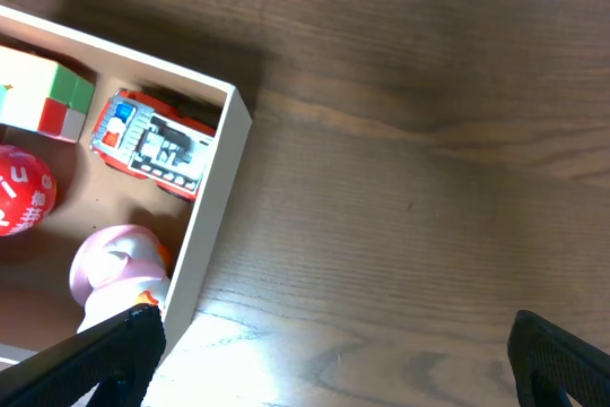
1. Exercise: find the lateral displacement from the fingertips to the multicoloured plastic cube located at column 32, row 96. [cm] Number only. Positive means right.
-20.2
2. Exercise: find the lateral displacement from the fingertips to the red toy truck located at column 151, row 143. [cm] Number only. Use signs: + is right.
-11.3
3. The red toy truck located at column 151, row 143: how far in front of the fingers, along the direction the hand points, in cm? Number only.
15.1
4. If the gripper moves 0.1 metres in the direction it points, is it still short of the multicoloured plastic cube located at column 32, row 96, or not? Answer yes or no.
Yes.
